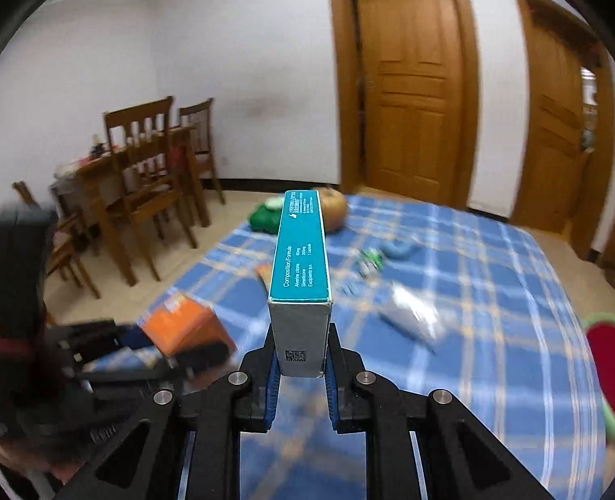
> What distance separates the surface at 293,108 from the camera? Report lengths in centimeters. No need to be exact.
163
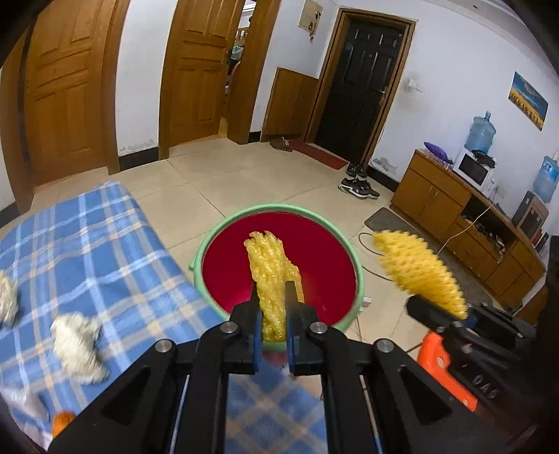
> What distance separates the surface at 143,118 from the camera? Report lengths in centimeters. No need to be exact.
118
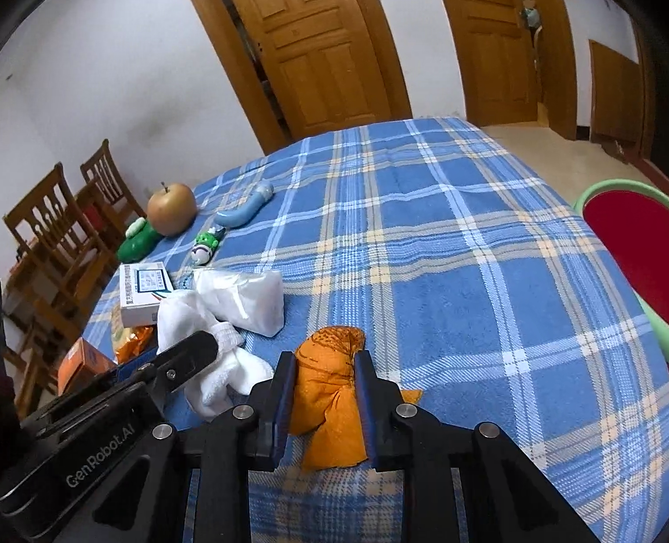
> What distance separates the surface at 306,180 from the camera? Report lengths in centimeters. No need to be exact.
28
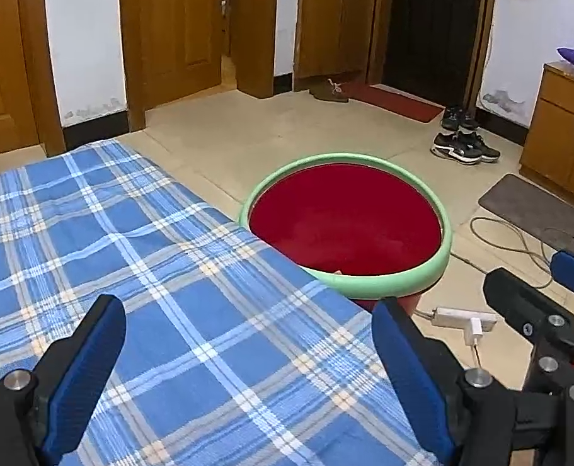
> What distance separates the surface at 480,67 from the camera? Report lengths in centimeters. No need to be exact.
207
